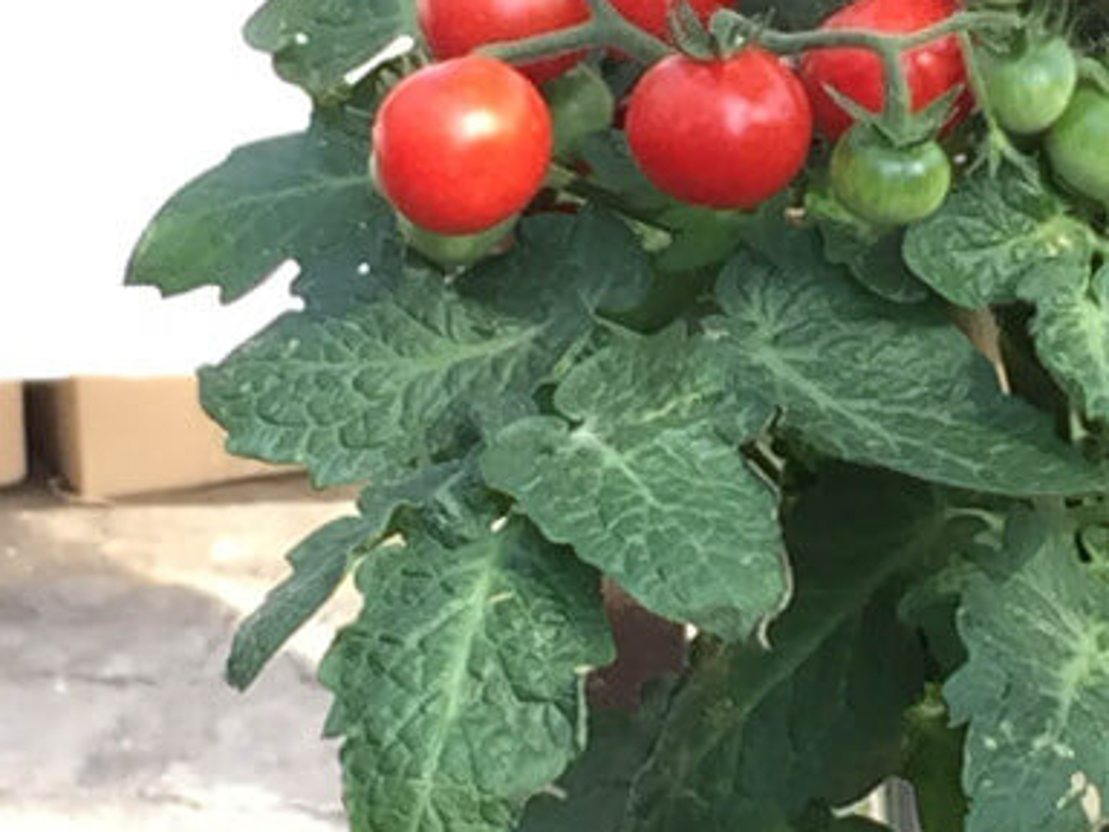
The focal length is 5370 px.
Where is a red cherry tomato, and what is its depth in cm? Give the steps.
Location: (720, 128)
Edge pixels: (625, 131), (810, 125)
Apparent size = sqrt((810 - 625)^2 + (131 - 125)^2) = 185 px
Physical size ≈ 3.8 cm
Depth = focal length * physical size / apparent size = 5370 * 3.8 / 185 = 110.3 cm
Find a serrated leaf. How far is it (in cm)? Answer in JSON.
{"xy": [457, 703], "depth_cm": 106.7}
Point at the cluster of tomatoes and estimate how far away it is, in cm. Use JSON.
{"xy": [911, 47], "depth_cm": 108.6}
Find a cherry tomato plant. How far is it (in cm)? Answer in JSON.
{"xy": [827, 368], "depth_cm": 110.8}
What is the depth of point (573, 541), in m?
1.06
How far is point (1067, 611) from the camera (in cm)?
111.6
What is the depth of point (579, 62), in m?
1.14
